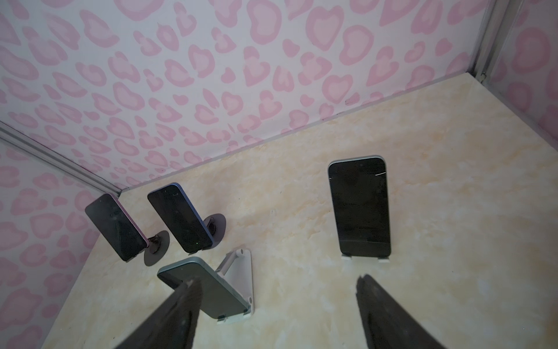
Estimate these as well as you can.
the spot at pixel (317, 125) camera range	20.4 in
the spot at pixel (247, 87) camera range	19.0 in
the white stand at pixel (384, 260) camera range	11.9 in
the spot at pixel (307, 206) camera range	15.8 in
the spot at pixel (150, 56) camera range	17.0 in
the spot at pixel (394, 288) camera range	11.0 in
